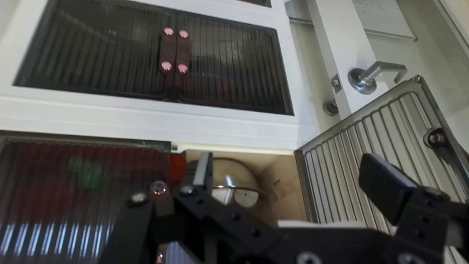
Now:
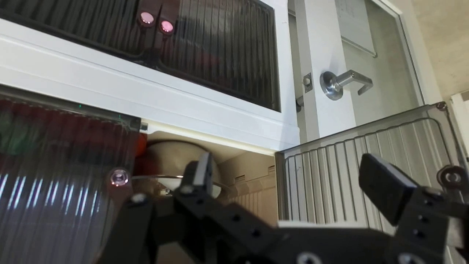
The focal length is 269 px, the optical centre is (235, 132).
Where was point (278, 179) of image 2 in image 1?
[302, 175]
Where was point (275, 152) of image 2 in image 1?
[294, 151]
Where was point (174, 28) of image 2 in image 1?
[189, 67]
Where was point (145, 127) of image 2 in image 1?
[175, 148]
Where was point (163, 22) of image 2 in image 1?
[179, 66]
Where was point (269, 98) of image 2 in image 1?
[283, 106]
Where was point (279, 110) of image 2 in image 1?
[292, 113]
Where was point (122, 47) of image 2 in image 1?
[151, 91]
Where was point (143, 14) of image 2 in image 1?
[163, 63]
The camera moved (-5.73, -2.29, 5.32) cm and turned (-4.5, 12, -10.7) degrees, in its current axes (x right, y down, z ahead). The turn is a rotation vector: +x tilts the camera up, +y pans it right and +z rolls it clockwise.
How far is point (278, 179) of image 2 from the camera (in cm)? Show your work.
In image 1: (302, 175)
Lens distortion: small
Without the rotation = (302, 175) rotated by (4.5, -12, 10.7) degrees = (237, 159)
Shift in x = 237 - 278 = -41 px
Pixels from centre = 237 - 235 = 2 px
Depth = (focal length * move right - pixels from centre * move ahead) / shift = (269 * (-5.73) - 2 * 5.32) / (-41) = (-1541.37 - 10.64) / (-41) = -1552.01 / (-41) = 37.9 cm
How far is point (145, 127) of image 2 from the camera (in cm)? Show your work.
In image 1: (175, 148)
Lens distortion: small
Without the rotation = (175, 148) rotated by (4.5, -12, 10.7) degrees = (112, 110)
Shift in x = 112 - 145 = -33 px
Pixels from centre = 112 - 235 = -123 px
Depth = (focal length * move right - pixels from centre * move ahead) / shift = (269 * (-5.73) - (-123) * 5.32) / (-33) = (-1541.37 - (-654.36)) / (-33) = -887.01 / (-33) = 26.9 cm
